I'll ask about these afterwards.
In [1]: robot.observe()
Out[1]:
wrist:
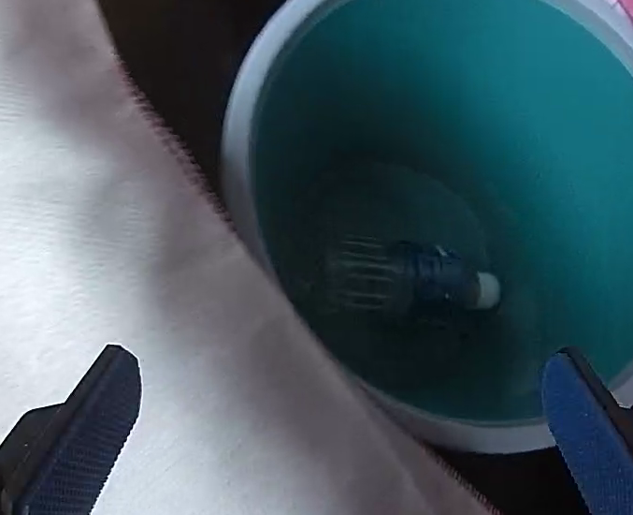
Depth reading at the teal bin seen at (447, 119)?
39 cm.

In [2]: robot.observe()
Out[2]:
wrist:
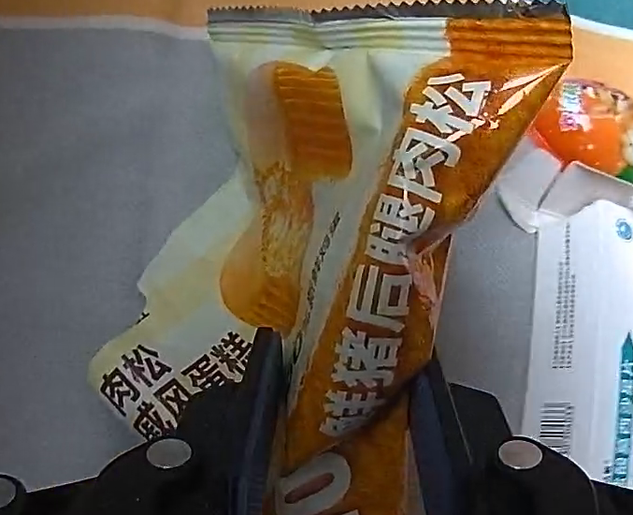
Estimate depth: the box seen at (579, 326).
18 cm.

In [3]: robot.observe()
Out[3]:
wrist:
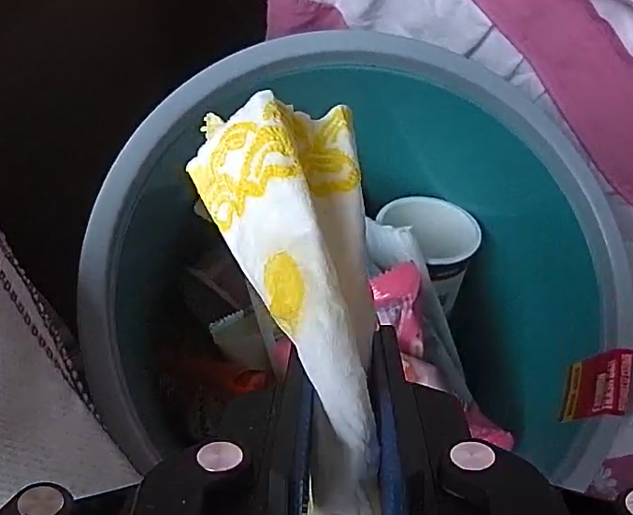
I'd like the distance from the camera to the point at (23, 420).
14 cm.

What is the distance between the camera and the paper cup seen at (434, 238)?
31 cm.

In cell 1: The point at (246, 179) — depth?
21 cm.

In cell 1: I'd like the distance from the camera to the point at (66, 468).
8 cm.

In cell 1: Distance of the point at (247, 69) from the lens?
22 cm.

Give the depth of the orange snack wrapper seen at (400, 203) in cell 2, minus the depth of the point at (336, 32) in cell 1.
-18 cm.

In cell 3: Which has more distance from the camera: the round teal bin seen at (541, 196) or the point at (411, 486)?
The round teal bin seen at (541, 196).

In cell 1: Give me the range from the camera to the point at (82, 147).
16 cm.

